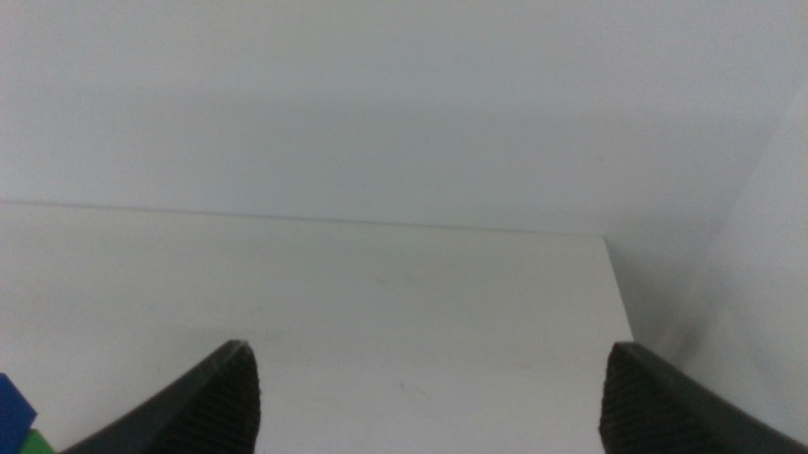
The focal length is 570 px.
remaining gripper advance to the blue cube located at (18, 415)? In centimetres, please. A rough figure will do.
21
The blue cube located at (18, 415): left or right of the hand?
left
